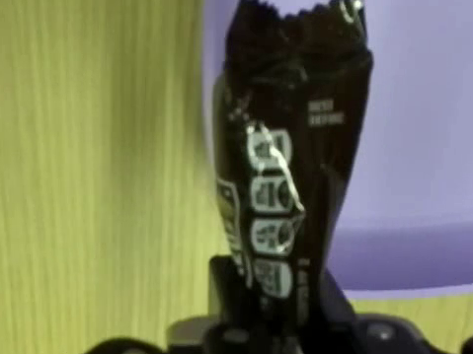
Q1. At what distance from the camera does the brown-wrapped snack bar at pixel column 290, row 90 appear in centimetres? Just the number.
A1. 12.7

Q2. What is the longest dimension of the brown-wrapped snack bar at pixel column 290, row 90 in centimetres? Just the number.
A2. 5.3

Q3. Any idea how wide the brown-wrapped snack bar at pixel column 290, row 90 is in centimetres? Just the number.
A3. 2.6

